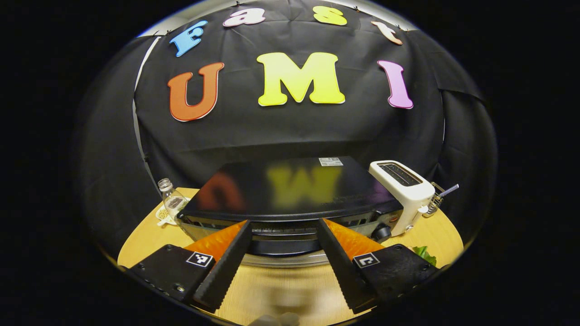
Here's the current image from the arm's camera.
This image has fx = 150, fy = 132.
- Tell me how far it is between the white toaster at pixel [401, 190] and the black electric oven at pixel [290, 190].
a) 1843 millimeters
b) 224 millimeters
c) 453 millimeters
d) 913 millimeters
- b)
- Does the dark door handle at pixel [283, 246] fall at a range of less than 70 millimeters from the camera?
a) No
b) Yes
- a)
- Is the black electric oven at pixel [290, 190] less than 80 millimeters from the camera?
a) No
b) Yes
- a)
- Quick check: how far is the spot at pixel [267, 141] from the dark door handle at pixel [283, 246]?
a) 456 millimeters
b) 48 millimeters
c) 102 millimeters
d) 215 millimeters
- a)
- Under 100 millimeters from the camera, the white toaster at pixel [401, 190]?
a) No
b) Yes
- a)
